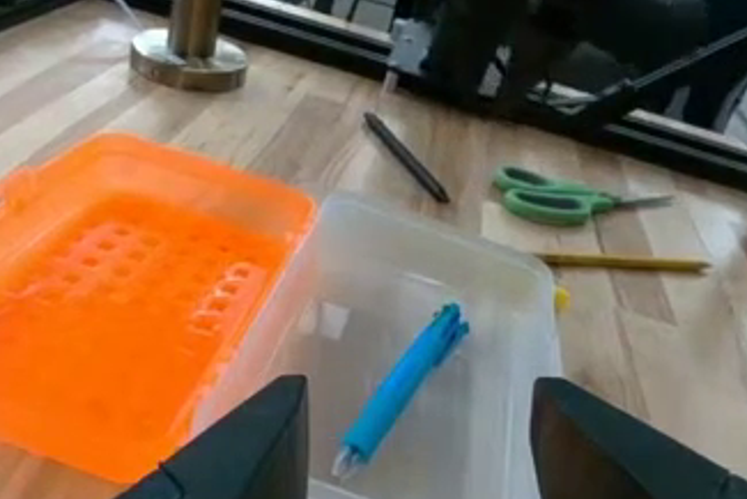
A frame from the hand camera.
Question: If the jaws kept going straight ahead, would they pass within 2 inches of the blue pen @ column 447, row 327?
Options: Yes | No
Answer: No

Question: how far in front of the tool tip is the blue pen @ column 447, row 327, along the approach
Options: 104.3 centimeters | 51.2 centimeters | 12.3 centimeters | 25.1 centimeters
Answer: 25.1 centimeters

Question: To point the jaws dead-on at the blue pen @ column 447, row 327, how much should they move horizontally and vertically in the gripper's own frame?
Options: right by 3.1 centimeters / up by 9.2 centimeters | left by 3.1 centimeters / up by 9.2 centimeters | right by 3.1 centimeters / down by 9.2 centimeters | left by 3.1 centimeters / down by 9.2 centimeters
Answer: right by 3.1 centimeters / down by 9.2 centimeters

